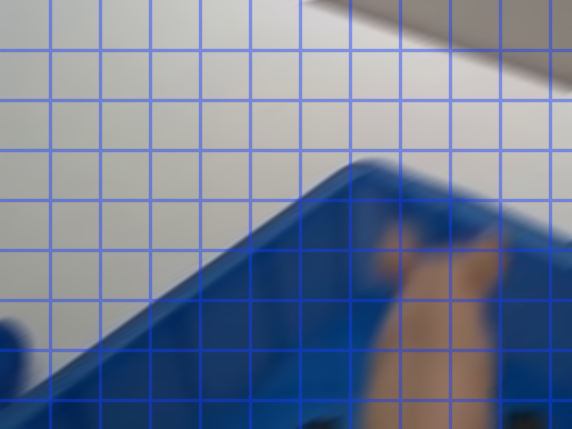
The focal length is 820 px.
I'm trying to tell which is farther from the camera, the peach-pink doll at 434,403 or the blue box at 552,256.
That would be the blue box.
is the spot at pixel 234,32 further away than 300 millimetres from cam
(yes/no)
Yes
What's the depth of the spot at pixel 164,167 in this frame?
Maybe 499 millimetres.
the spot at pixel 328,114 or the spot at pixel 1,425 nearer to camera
The spot at pixel 1,425 is closest.
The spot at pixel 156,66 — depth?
It's about 595 millimetres away.
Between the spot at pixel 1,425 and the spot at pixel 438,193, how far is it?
188 millimetres or so.
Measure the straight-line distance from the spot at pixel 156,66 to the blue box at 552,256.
~365 millimetres
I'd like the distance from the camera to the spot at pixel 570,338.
324 millimetres.
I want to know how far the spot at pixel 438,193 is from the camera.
About 345 millimetres from the camera.
